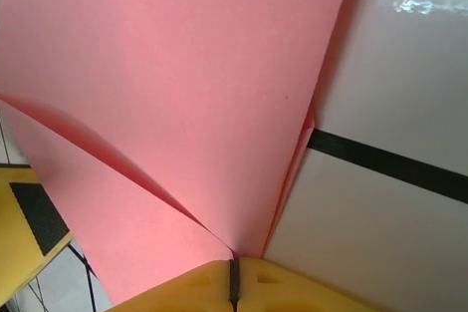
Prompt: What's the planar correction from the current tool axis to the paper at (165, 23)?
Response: Left: 0.6 in, up: 2.2 in.

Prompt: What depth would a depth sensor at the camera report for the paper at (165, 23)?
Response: 3.4 in.

